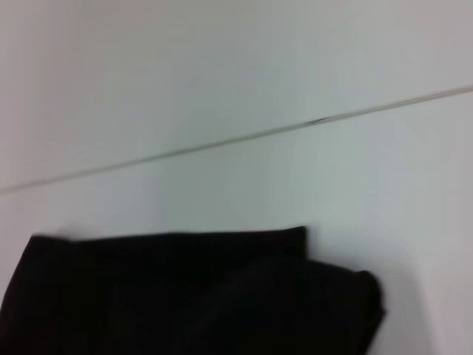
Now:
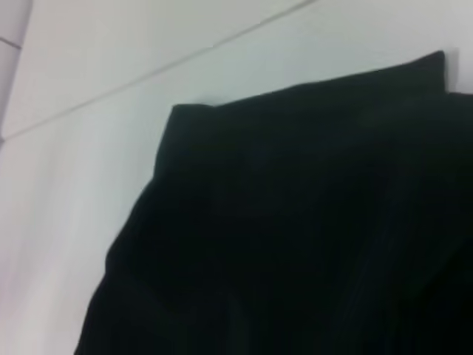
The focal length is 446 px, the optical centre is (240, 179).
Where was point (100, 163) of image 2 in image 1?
out of view
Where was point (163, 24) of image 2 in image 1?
[36, 136]
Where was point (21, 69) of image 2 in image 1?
out of view
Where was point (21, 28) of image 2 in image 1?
out of view
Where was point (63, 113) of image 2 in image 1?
out of view
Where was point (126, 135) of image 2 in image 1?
out of view
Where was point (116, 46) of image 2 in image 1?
out of view
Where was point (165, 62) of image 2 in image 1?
[32, 177]
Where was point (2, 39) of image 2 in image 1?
out of view
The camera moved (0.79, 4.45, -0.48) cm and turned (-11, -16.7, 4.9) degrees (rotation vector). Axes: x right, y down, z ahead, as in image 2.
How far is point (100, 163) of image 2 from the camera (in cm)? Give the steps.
Match in image 1: out of view, so can't triangulate
Estimated depth ≈ 49.2 cm
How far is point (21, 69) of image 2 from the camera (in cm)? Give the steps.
Match in image 1: out of view, so can't triangulate
Estimated depth ≈ 74.7 cm
